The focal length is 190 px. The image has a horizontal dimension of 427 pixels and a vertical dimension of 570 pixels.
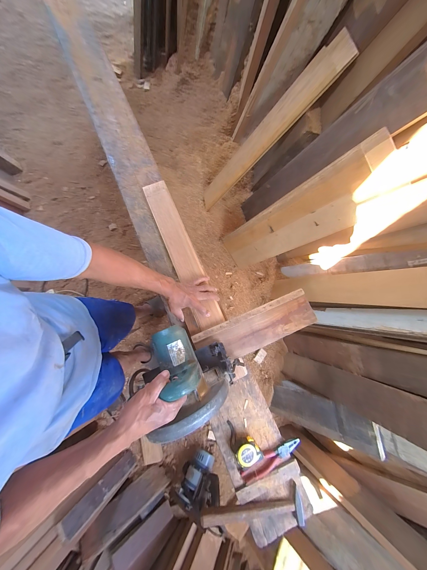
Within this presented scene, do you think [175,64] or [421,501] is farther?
[175,64]

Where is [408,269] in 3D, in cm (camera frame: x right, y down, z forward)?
(52.2, -4.1, 50.3)

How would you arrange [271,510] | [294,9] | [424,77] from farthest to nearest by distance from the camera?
[294,9] > [271,510] > [424,77]

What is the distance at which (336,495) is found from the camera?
67.3 cm

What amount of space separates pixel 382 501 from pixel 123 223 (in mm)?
1859

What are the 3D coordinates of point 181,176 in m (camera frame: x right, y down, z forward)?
(-0.180, -0.611, 1.060)

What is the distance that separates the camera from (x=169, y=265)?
2.200ft

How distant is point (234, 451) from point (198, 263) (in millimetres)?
574

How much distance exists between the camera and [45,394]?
30.9 cm

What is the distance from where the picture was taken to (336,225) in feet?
2.027

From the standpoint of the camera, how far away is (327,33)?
0.551 metres

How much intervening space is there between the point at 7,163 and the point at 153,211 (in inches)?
62.74

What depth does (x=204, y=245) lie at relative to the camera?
40.63 inches

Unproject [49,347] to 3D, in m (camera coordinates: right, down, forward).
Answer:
(-0.299, 0.114, 0.342)

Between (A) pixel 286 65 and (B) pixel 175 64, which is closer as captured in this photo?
(A) pixel 286 65

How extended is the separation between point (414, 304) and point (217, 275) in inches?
29.81

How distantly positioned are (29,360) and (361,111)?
0.894 meters

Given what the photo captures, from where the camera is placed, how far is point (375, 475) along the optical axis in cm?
66.9

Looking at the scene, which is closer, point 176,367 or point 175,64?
point 176,367

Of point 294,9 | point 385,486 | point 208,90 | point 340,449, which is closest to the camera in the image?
point 294,9

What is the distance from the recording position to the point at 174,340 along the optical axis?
45.2 cm

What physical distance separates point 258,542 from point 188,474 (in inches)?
20.86

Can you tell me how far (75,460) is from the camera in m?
0.301
